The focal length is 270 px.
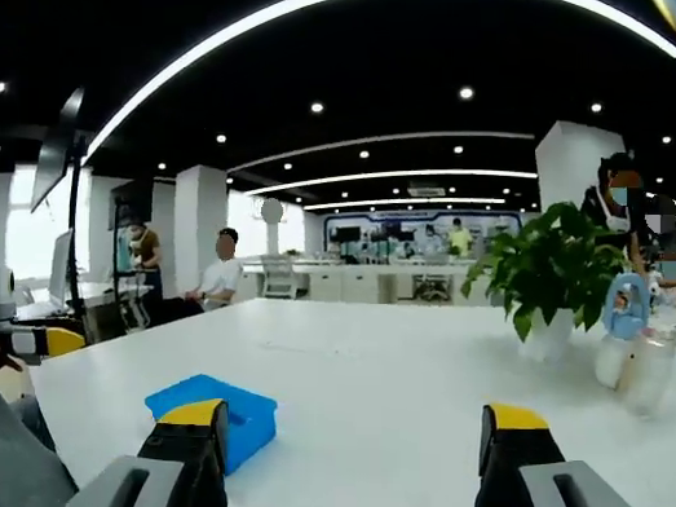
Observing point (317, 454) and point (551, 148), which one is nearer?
point (317, 454)

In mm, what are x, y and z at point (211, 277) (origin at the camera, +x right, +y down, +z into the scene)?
(-1107, 193, 2207)

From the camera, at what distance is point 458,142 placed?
367.8cm

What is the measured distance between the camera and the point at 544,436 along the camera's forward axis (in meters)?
0.078

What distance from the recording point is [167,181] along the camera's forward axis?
426.8 cm

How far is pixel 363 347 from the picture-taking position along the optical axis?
25.76 inches

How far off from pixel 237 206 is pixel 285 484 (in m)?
5.639

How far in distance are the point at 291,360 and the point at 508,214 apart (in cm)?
511.6

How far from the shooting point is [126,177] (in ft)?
11.591

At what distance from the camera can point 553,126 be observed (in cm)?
203.2

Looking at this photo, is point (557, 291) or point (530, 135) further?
point (530, 135)

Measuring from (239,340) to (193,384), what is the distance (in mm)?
362

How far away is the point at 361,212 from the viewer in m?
5.313

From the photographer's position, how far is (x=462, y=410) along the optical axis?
33.6 cm

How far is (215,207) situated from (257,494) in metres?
4.358

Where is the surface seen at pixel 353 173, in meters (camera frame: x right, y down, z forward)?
(0.274, -1.469, 4.905)

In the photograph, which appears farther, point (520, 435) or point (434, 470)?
point (434, 470)
